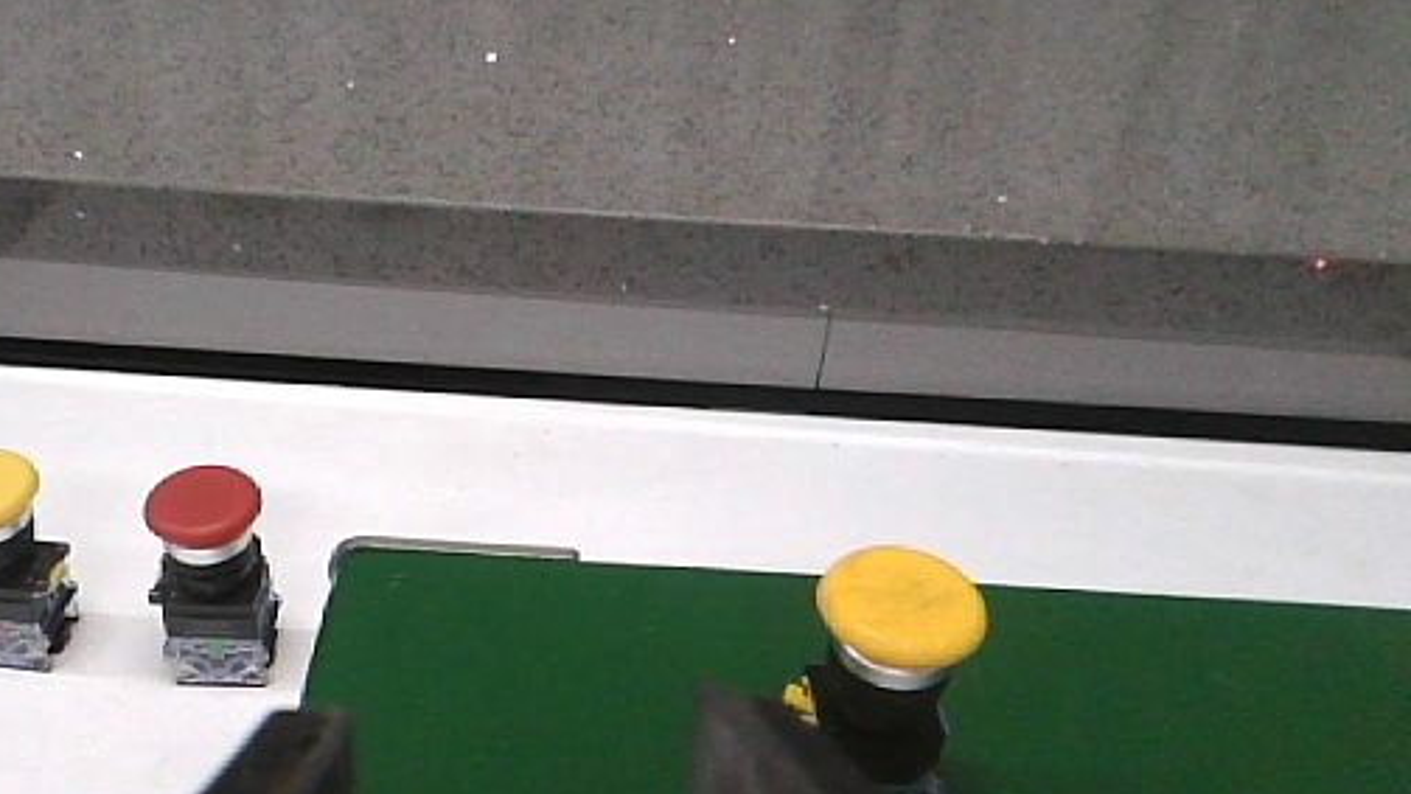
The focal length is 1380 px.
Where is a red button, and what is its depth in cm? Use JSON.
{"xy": [206, 506], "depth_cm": 45.7}
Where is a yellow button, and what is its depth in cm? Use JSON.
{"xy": [896, 604], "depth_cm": 33.9}
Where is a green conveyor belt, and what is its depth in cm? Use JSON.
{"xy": [1176, 770], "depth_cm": 38.2}
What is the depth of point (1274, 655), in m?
0.415
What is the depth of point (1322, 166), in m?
0.615
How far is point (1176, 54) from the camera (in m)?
0.637
